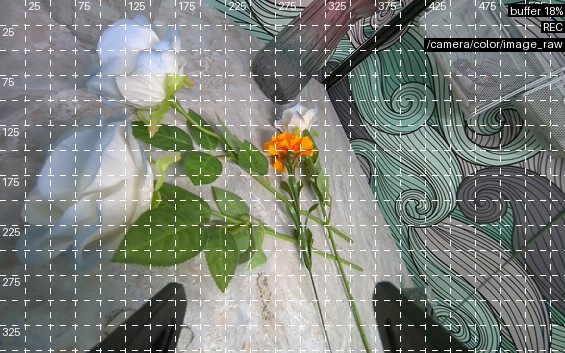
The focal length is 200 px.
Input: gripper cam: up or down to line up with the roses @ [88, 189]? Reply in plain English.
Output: I'd say up.
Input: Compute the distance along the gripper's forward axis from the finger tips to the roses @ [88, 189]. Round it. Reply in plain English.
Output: 2 centimeters along the approach axis.
